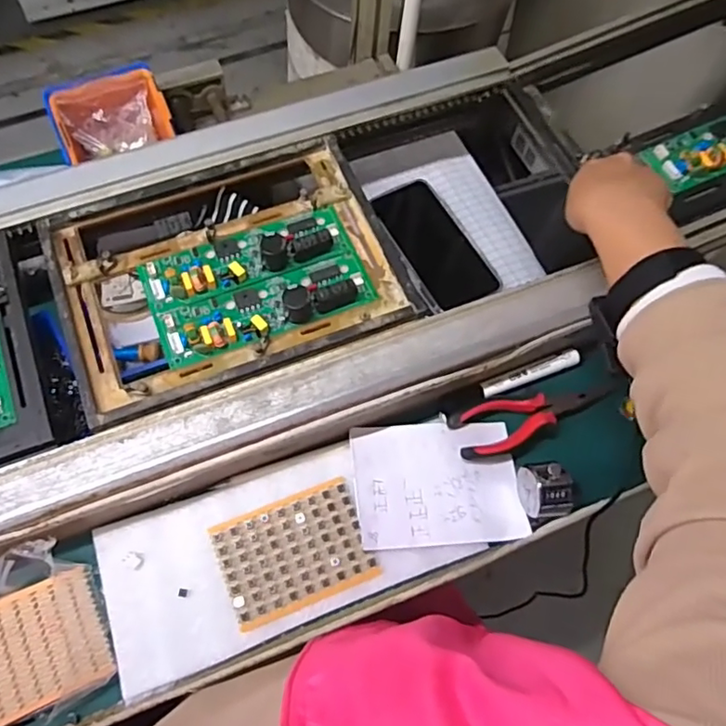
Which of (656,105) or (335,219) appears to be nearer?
(335,219)

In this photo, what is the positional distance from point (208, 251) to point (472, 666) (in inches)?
16.06

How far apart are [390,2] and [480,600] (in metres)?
1.048

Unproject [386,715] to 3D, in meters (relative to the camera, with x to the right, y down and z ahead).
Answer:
(0.011, 0.171, 0.265)

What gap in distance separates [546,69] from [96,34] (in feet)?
5.919

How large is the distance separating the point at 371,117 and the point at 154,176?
233 mm

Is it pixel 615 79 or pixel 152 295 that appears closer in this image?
pixel 152 295

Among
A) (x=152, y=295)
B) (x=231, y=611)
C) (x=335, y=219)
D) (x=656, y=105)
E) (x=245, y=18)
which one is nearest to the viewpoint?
(x=231, y=611)

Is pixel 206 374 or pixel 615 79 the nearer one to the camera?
pixel 206 374

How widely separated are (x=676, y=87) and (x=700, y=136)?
0.573 meters

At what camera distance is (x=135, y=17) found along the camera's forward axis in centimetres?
189.7

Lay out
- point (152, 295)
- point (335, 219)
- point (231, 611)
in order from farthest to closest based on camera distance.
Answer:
point (335, 219)
point (152, 295)
point (231, 611)

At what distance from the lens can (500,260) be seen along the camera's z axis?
0.656m

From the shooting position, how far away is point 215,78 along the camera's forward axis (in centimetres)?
70.2

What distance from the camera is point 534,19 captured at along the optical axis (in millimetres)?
1273

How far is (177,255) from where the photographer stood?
51.7 centimetres

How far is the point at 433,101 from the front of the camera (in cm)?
63.1

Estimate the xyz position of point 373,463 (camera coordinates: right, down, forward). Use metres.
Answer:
(0.008, 0.089, 0.490)

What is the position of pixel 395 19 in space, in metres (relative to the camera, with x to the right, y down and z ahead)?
(0.040, -0.451, 0.778)

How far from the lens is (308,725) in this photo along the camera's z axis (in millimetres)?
284

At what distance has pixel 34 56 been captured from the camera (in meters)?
1.803

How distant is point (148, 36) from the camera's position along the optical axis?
6.139 ft

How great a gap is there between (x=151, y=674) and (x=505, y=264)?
53.4 centimetres
